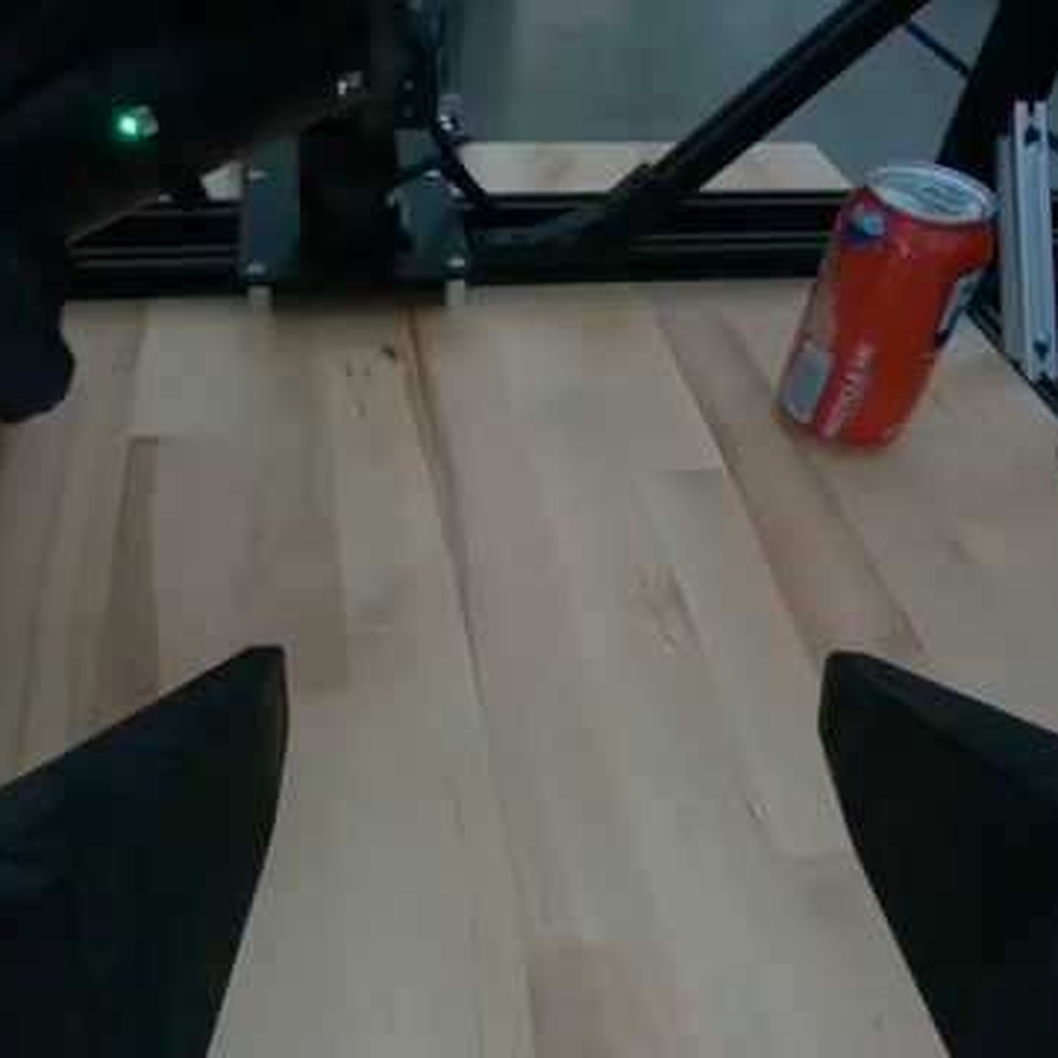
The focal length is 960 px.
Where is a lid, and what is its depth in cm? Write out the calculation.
Location: (921, 189)
Endpoints: (868, 177), (993, 209)
Size in pixels = sqrt((993 - 868)^2 + (209 - 177)^2) = 129 px
Actual size: about 5.3 cm
Distance = focal length * actual size / size in pixels = 960 * 5.3 / 129 = 39.4 cm
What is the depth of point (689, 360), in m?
0.514
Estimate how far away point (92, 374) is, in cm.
47.1
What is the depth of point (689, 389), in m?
0.495
